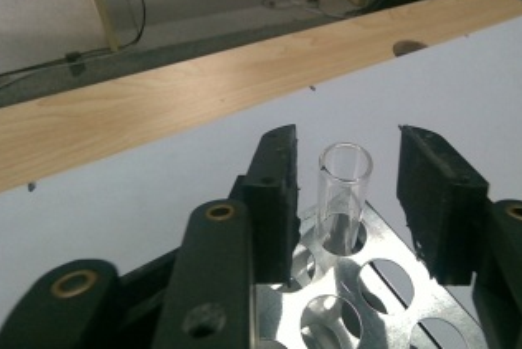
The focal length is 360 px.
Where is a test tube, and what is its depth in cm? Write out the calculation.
Location: (344, 157)
Edge pixels: (319, 197), (363, 199)
Size in the image = √((363 - 319)² + (199 - 197)²) = 44 px
True size ≈ 1.2 cm
Depth = focal length · true size / size in the image = 360 · 1.2 / 44 = 9.8 cm
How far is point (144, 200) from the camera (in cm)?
21.1
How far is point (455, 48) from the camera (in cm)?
36.3
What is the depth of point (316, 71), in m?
0.344
